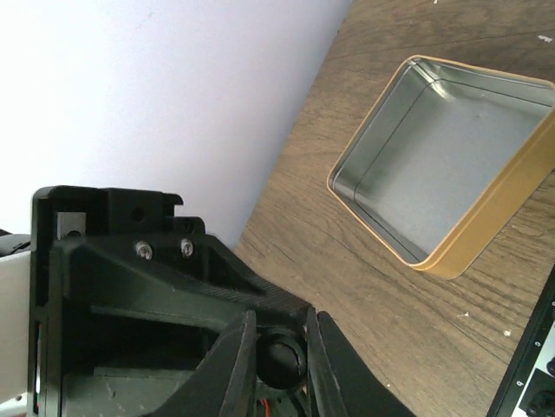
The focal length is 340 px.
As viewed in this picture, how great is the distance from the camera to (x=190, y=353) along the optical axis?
0.129 meters

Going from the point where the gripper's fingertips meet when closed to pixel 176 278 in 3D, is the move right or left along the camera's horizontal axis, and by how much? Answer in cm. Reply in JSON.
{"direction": "left", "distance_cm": 3.4}

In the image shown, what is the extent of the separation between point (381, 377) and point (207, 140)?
0.503 meters

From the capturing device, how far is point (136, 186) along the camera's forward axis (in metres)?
0.628

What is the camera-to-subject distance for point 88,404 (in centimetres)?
10.9

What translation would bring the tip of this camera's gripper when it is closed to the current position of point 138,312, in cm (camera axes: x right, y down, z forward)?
(-4.5, -0.1, 1.2)

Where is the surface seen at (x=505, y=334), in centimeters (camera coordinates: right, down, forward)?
(18.8, 10.3, 27.4)

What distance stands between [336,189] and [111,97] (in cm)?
41.1

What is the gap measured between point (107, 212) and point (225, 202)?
577mm

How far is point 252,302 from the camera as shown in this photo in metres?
0.100

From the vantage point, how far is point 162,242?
132mm

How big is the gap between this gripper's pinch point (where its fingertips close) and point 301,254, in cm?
42.2

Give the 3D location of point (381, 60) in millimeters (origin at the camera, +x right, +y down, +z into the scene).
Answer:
(160, -223, 506)

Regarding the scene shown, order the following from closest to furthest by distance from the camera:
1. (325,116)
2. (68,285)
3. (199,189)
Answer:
(68,285), (325,116), (199,189)

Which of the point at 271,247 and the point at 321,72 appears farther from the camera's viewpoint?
the point at 321,72

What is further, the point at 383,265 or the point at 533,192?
the point at 383,265

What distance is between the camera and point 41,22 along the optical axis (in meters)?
0.492

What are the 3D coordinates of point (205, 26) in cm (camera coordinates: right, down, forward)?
(-12.4, -32.3, 59.7)

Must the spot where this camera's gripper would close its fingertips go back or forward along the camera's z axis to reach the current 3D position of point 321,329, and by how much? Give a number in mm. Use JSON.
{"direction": "back", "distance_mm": 18}

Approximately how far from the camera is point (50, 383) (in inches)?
4.48

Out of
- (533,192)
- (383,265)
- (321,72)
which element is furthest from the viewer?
(321,72)

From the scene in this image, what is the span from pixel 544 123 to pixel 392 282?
20.4 cm

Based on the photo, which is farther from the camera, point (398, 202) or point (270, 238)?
point (270, 238)

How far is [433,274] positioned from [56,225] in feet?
1.071

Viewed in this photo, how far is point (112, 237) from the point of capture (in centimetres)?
12.0

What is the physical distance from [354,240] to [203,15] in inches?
18.42

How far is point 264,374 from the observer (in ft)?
0.299
